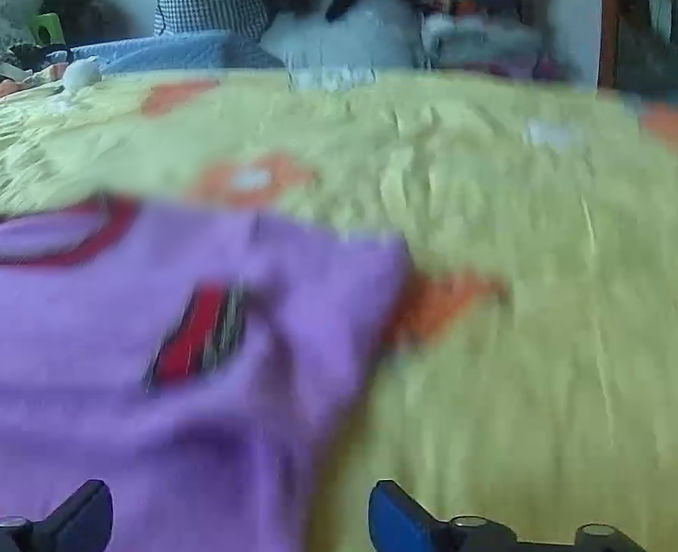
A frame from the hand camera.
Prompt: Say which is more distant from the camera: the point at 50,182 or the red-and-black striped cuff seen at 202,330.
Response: the point at 50,182

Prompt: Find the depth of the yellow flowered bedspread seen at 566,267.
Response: 31.9cm

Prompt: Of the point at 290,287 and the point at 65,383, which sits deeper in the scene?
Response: the point at 290,287

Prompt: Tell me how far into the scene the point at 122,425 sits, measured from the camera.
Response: 22.6cm

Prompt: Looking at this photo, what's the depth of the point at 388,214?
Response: 38.2cm

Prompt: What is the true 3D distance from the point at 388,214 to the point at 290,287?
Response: 11.0cm

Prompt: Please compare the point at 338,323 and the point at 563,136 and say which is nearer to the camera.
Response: the point at 338,323

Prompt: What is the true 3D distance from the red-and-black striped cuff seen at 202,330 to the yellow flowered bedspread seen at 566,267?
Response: 20.1cm

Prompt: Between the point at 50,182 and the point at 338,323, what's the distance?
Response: 35.6cm

